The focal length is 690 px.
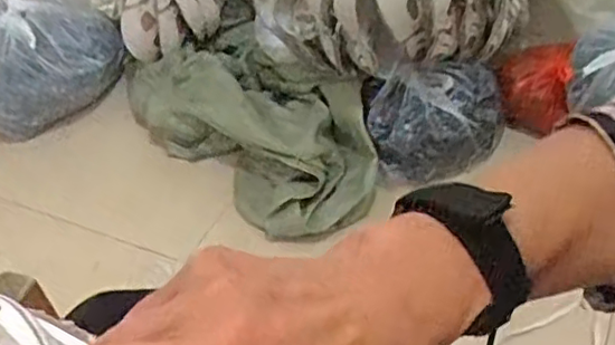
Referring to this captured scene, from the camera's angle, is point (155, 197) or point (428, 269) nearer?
point (428, 269)

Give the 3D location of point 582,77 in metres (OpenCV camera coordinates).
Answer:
(0.414, -0.143, 1.032)

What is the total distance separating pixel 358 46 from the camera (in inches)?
41.44

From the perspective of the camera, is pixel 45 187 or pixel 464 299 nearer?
pixel 464 299

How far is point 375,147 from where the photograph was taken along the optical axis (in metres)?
1.095

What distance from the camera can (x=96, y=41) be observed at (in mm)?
1331

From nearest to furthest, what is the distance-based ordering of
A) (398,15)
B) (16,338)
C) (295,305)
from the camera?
(295,305) < (16,338) < (398,15)

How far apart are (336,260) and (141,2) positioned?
3.890ft

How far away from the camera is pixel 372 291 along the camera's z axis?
253 millimetres

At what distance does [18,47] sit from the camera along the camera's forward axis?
1.267 meters

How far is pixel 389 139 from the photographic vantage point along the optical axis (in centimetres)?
109.5

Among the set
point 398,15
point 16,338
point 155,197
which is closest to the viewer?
point 16,338

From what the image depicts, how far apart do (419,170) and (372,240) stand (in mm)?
855

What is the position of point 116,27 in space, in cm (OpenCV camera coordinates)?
(-36.6, -27.9, 135.5)

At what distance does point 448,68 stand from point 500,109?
11.7 cm

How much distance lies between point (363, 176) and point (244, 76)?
1.147 ft

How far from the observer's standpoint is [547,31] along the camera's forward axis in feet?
3.715

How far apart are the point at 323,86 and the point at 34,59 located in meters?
0.536

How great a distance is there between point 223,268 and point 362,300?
2.17 inches

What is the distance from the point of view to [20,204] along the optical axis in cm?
121.3

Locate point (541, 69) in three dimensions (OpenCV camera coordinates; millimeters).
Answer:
(390, -171, 1142)

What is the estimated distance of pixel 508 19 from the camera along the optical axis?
1109 mm

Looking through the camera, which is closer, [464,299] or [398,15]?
[464,299]
